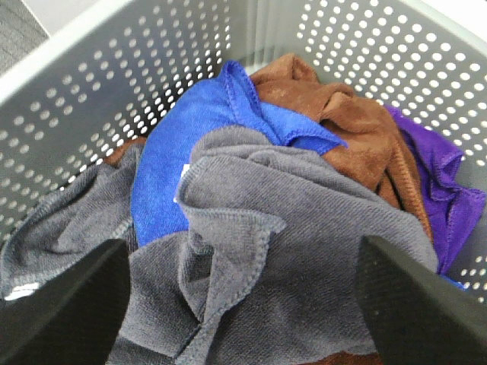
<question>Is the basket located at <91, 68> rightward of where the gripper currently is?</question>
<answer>No.</answer>
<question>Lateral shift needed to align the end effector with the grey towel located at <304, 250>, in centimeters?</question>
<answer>3.3 cm to the right to line up with the grey towel located at <304, 250>.</answer>
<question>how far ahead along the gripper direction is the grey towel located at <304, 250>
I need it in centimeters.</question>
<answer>Roughly 6.2 cm.</answer>
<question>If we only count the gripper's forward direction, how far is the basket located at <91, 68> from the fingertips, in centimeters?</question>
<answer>About 10.4 cm.</answer>
